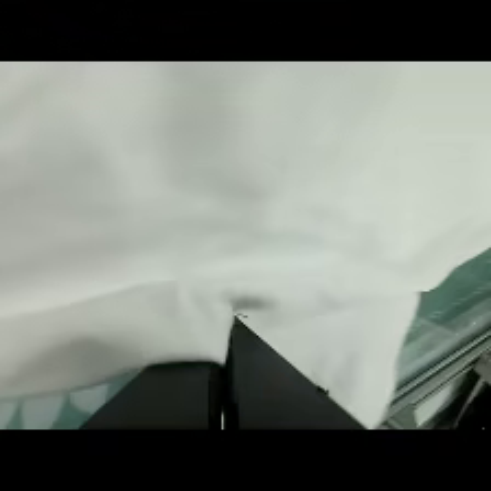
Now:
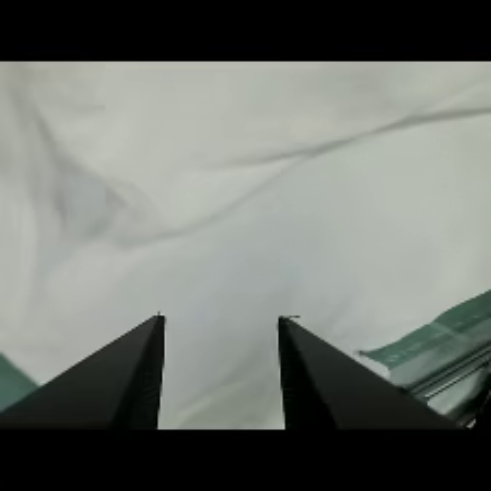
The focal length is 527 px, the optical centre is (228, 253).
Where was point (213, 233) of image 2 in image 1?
out of view
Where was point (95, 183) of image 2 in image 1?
out of view
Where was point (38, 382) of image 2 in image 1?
out of view
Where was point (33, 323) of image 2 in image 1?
out of view
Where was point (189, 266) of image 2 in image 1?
out of view
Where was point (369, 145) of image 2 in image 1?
out of view
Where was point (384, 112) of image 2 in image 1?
out of view
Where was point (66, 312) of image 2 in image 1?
out of view
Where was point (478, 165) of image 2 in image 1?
out of view
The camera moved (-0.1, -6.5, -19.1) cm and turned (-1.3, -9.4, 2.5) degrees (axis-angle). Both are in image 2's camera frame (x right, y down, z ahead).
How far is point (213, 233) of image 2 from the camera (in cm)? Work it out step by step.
Match in image 1: out of view, so can't triangulate
Estimated depth ≈ 30.0 cm
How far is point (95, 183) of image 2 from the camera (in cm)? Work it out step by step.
Match in image 1: out of view, so can't triangulate
Estimated depth ≈ 24.0 cm
